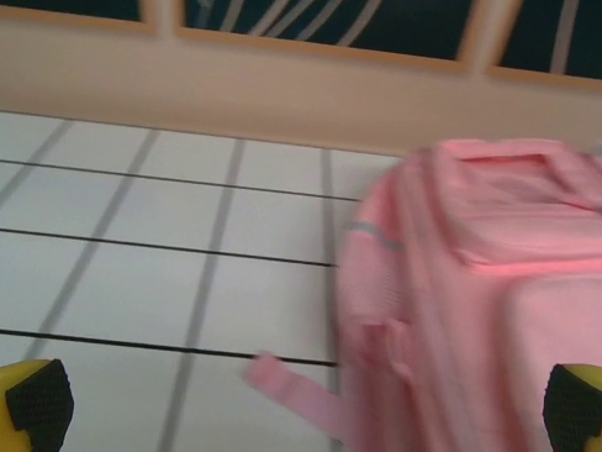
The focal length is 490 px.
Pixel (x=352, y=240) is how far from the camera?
Maybe 35.2 centimetres.
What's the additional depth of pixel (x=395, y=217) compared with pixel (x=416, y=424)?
10.8 centimetres farther.
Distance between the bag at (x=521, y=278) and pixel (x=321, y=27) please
About 36.2 centimetres, straight-line.
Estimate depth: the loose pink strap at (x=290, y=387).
The depth is 32.1 centimetres.
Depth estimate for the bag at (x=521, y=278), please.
Close to 26.6 centimetres.
